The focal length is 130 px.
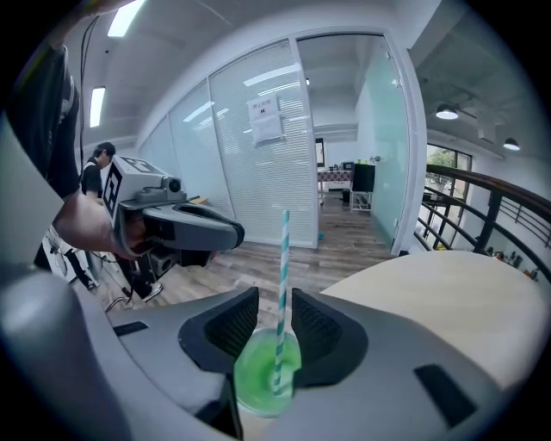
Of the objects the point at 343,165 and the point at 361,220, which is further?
the point at 343,165

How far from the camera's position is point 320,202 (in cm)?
311.3

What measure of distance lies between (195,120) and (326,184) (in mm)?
3745

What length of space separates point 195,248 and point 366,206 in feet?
10.23

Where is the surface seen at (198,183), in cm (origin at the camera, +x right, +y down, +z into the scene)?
(-119.6, -62.0, 179.9)

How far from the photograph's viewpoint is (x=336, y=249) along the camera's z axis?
58.16 inches

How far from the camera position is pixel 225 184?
1615 millimetres

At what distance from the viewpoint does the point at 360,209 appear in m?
2.33

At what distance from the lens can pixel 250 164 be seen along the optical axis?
1381 mm

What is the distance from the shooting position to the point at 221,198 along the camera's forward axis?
5.711ft

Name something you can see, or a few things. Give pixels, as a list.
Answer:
- small green cup (267, 372)
- teal-and-white striped straw (281, 283)

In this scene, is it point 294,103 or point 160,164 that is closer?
point 294,103

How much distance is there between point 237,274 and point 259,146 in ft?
4.53

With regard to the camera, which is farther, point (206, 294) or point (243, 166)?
point (243, 166)

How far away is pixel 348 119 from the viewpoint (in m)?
2.66

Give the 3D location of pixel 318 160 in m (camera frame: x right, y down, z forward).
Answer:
(1.360, -1.986, 3.740)

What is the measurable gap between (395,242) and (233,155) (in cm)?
209.7

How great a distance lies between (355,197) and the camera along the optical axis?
9.037 ft
